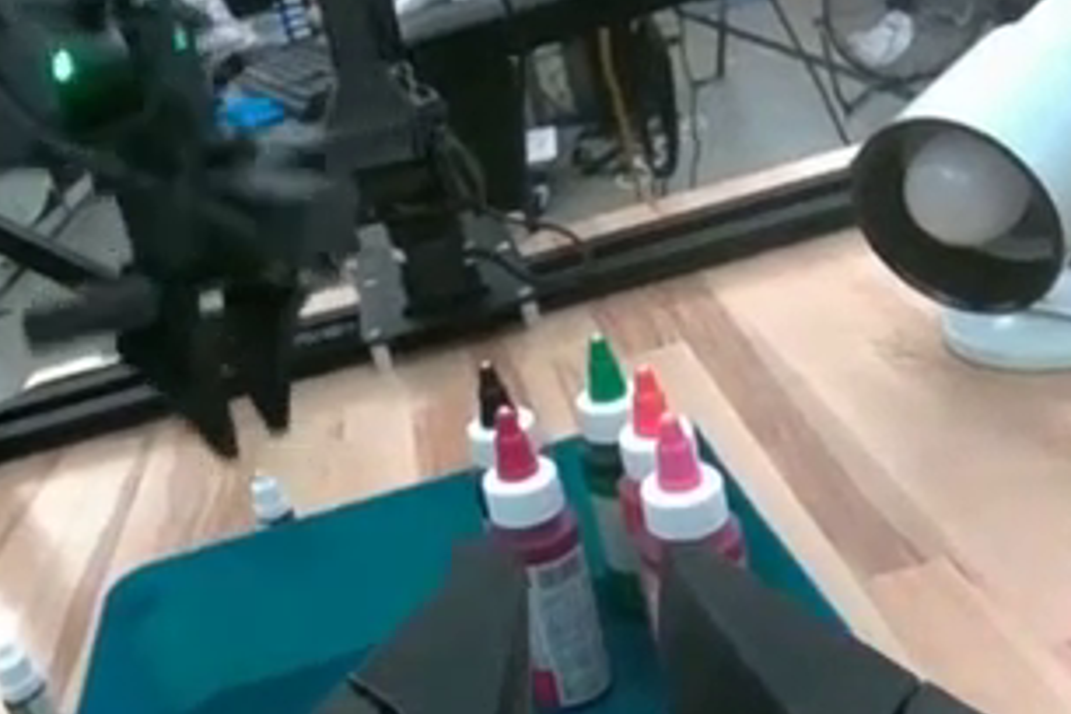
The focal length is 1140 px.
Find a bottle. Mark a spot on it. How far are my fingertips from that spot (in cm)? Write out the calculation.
Where the fingertips would meet: pixel (592, 577), depth: about 10.9 cm
Bottle: pixel (530, 519), depth: about 40.0 cm
Ahead = object depth - fingertip depth = 40.0 - 10.9 = 29.1 cm
Right of the fingertips: about 0.7 cm
Down from the fingertips: about 2.9 cm
Distance = sqrt(ahead^2 + right^2 + down^2) = sqrt(29.1^2 + 0.7^2 + 2.9^2) = 29.3 cm
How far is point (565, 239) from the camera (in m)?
0.879
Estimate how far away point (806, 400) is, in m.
0.604
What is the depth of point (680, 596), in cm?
9.5
